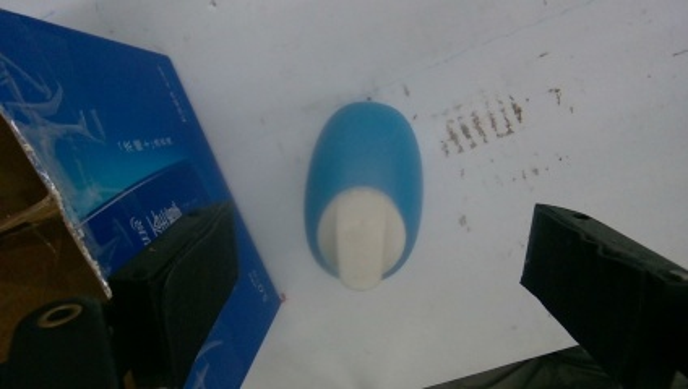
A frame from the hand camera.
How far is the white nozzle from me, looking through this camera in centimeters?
12.0 cm
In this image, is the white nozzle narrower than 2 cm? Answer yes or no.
no
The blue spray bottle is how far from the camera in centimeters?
13.0 cm
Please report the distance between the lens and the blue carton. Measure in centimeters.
21.4 cm
